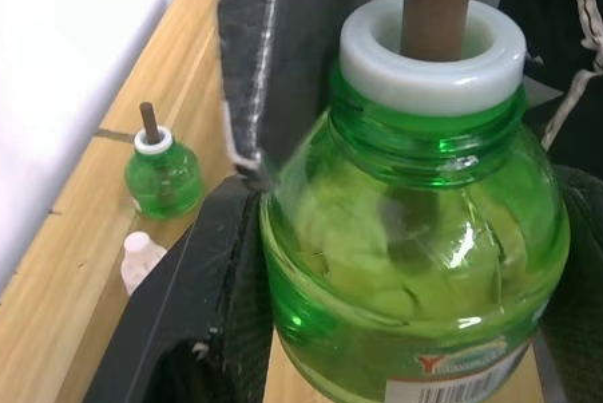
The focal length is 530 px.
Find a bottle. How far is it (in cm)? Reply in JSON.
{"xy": [415, 220], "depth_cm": 6.6}
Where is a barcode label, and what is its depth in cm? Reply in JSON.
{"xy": [409, 399], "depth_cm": 7.2}
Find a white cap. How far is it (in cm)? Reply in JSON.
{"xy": [432, 89], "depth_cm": 5.7}
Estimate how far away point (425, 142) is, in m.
0.061
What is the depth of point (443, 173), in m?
0.063
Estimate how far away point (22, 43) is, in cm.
32.7
